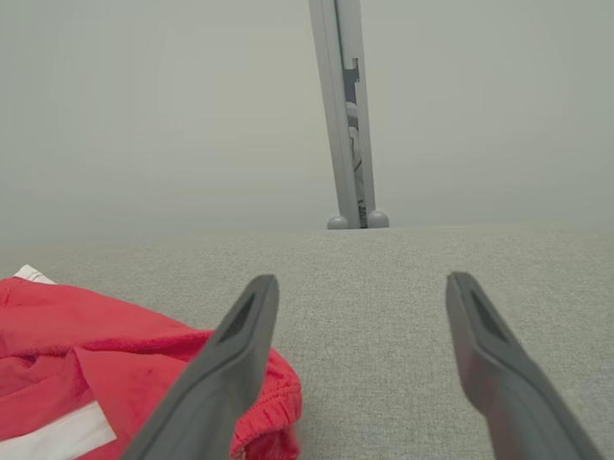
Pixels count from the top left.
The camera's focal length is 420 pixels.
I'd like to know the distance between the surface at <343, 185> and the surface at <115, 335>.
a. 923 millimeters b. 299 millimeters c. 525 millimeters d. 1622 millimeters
c. 525 millimeters
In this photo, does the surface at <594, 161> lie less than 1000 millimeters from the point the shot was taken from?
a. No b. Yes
b. Yes
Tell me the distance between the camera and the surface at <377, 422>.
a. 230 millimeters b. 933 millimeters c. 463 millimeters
a. 230 millimeters
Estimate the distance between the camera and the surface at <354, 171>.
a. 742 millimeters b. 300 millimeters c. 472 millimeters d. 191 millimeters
a. 742 millimeters
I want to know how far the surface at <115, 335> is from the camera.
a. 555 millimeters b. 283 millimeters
b. 283 millimeters
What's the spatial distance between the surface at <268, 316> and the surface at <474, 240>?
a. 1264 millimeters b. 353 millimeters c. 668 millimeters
b. 353 millimeters
